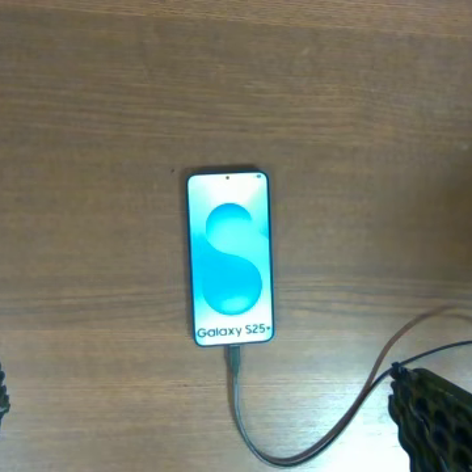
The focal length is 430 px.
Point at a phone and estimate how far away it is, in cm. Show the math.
Pixel: (230, 253)
Edge pixels: (227, 173), (234, 343)
Apparent size = sqrt((234 - 227)**2 + (343 - 173)**2) = 170 px
Actual size ~ 15.7 cm
Depth = focal length * actual size / apparent size = 430 * 15.7 / 170 = 39.7 cm
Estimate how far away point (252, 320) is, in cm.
39.6
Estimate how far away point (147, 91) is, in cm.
38.0
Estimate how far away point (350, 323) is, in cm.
41.6
